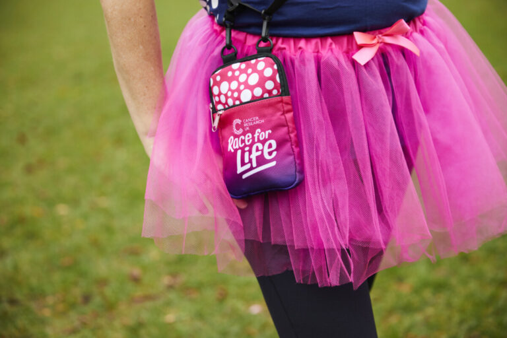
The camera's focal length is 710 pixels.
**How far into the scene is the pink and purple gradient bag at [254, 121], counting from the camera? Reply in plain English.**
Roughly 90.0 centimeters from the viewpoint.

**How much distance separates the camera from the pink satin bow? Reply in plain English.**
Depth: 90.1 centimeters.

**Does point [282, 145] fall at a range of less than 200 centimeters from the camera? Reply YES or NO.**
YES.

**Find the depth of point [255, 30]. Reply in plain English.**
Approximately 92.1 centimeters.

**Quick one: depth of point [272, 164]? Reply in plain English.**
Around 89.2 centimeters.

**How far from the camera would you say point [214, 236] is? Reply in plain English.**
Its depth is about 98.0 centimeters.

